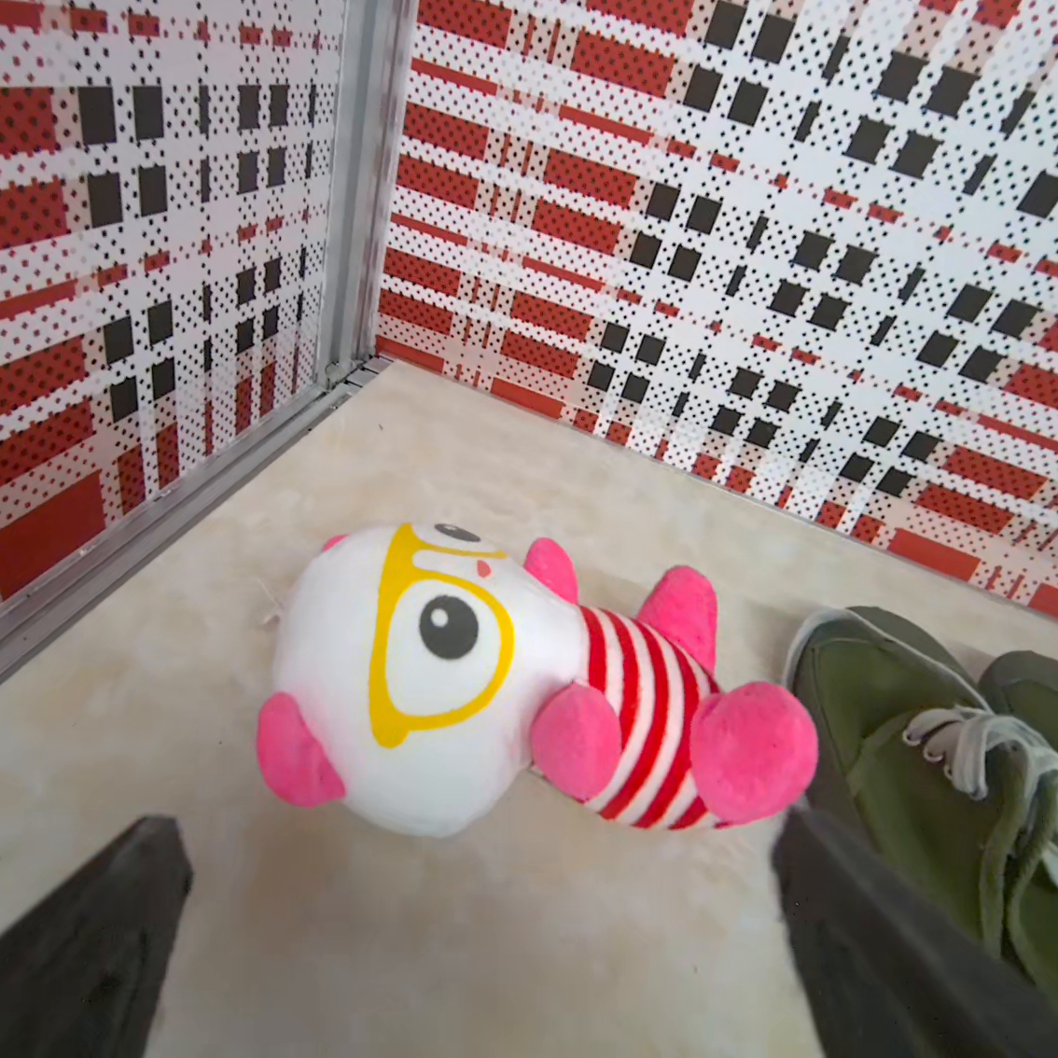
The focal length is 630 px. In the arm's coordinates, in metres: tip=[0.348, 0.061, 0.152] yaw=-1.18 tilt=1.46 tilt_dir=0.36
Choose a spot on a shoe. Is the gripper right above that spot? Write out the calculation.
Shoe: at (938, 775)
Where the gripper would land: below the image
Error right in the image: about 0.215 m
Error up in the image: about 0.103 m
Image right, in the arm's axes = (cos(yaw), sin(yaw)) = (cos(-1.18), sin(-1.18)) = (0.381, -0.925)
Image up, in the arm's axes = (-sin(yaw), cos(yaw)) = (0.925, 0.381)
Move = error right * image right + error up * image up = 0.215 * (0.381, -0.925) + 0.103 * (0.925, 0.381) = (0.177, -0.160) m
Target = tip + move = (0.348, 0.061) + (0.177, -0.160) = (0.525, -0.099) m
Distance to move = sqrt(0.177^2 + (-0.160)^2) = 0.239 m
Lined up (within 0.02 m)? 0.239 >= 0.02, so no
